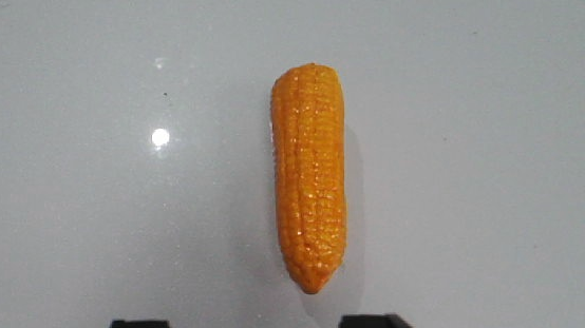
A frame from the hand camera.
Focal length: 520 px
The physical width of the corn comes out to 1.5 in.
In the real world, the longest dimension of the corn is about 5.2 in.
